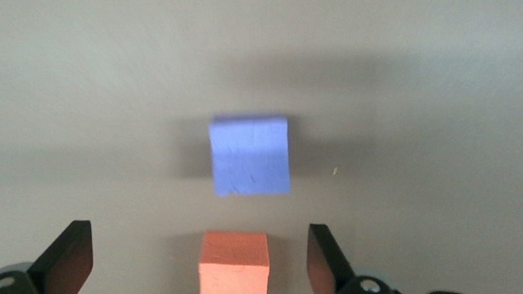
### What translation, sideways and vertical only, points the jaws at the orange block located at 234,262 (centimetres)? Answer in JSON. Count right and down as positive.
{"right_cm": 1.9, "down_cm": 8.2}

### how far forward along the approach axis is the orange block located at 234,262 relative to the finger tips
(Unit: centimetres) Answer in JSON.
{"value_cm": 13.7}

